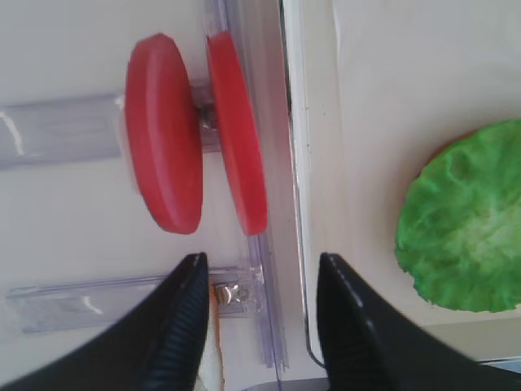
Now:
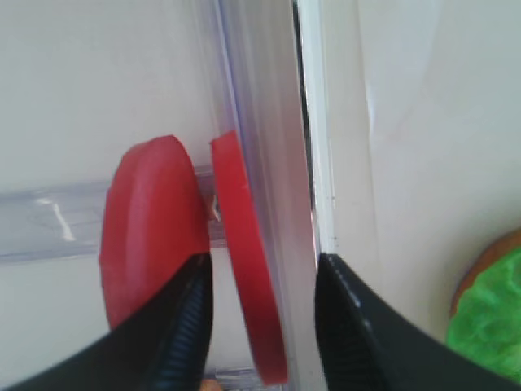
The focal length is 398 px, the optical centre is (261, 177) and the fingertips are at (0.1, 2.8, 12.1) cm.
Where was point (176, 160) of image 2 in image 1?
[174, 62]
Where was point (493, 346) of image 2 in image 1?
[436, 232]
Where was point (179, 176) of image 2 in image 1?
[178, 79]
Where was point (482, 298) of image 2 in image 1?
[426, 187]
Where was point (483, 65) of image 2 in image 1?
out of view
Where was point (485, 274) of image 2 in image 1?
[428, 166]
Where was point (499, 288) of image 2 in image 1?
[439, 179]
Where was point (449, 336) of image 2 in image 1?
[399, 223]
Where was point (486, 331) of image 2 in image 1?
[430, 218]
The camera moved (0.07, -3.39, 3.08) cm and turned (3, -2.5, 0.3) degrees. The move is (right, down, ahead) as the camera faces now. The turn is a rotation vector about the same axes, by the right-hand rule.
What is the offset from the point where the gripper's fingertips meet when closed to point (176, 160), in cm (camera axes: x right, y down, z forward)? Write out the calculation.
Match in image 1: (174, 62)
Lens distortion: small
With the camera's turn undone = (174, 62) rotated by (-3, 2.5, -0.3) degrees = (193, 86)
Disparity in y = 86 − 160 = -74 px
Pixels from centre = 86 − 177 = -91 px
Depth = (focal length × move down − pixels from centre × move ahead) / disparity = (398 × (-3.39) − (-91) × 3.08) / (-74) = (-1349.22 − (-280.28)) / (-74) = -1068.94 / (-74) = 14.4 cm
Right of the camera = (x − centre x) × depth / focal length = (176 − 261) × 14.4 / 398 = -3.1 cm
Down from the camera = (y − centre y) × depth / focal length = (160 − 177) × 14.4 / 398 = -0.6 cm
From the fingertips = (right, down, depth) − fingertips = (-3.1, -0.6, 14.4) − (0.1, 2.8, 12.1) = (-3.2, -3.4, 2.3) cm
If I closed now, would that point be between the fingertips? no
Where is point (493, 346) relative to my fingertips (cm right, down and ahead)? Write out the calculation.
Match in image 1: (436, 232)
Lens distortion: small
With the camera's turn undone = (436, 232) rotated by (-3, 2.5, -0.3) degrees = (459, 254)
Disparity in y = 254 − 346 = -92 px
Pixels from centre = 254 − 177 = 77 px
Depth = (focal length × move down − pixels from centre × move ahead) / disparity = (398 × (-3.39) − 77 × 3.08) / (-92) = (-1349.22 − 237.16) / (-92) = -1586.38 / (-92) = 17.2 cm
Right of the camera = (x − centre x) × depth / focal length = (493 − 261) × 17.2 / 398 = 10.0 cm
Down from the camera = (y − centre y) × depth / focal length = (346 − 177) × 17.2 / 398 = 7.3 cm
From the fingertips = (right, down, depth) − fingertips = (10.0, 7.3, 17.2) − (0.1, 2.8, 12.1) = (9.9, 4.5, 5.1) cm
If I closed now, would that point be between the fingertips? no
